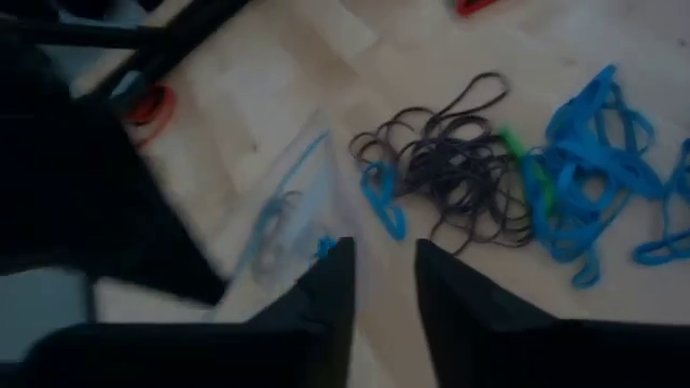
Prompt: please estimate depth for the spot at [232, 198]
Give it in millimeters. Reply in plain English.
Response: The camera is separated from the spot at [232, 198] by 364mm.

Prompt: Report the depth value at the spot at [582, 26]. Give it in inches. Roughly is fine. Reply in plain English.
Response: The spot at [582, 26] sits 11in from the camera.

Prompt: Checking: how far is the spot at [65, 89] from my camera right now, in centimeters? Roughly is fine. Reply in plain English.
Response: The spot at [65, 89] sits 10cm from the camera.

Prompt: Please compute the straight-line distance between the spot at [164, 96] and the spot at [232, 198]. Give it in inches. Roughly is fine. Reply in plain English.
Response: The straight-line distance between the spot at [164, 96] and the spot at [232, 198] is 9in.

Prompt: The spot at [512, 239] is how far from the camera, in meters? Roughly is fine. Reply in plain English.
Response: The z-distance from the camera to the spot at [512, 239] is 0.24m.

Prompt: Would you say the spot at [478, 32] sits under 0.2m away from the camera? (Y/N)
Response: N.

